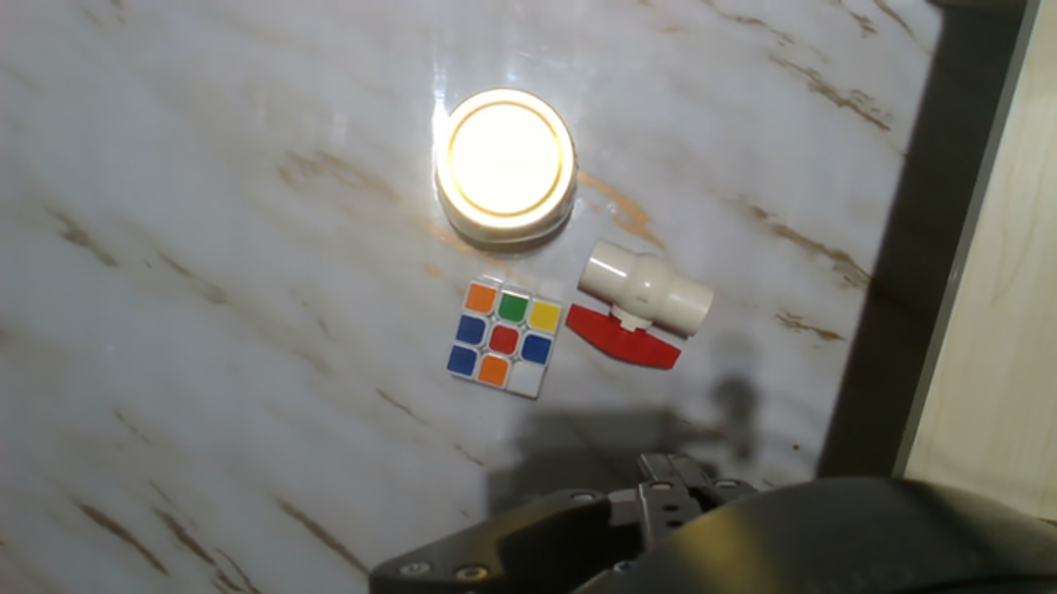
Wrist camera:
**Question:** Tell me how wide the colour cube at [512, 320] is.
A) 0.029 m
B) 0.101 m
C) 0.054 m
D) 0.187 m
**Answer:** C) 0.054 m

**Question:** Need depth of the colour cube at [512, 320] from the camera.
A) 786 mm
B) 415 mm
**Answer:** B) 415 mm

